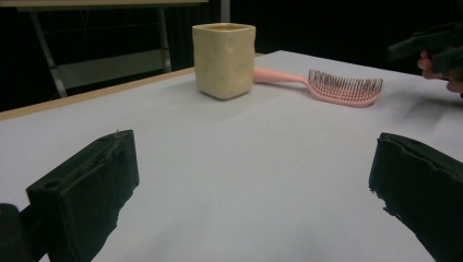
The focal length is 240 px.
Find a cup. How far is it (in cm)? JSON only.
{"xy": [222, 39], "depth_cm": 34.2}
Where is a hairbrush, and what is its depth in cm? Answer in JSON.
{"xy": [351, 92], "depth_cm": 40.1}
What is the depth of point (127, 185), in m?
0.08
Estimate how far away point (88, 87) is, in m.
1.69
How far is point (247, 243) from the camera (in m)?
0.17
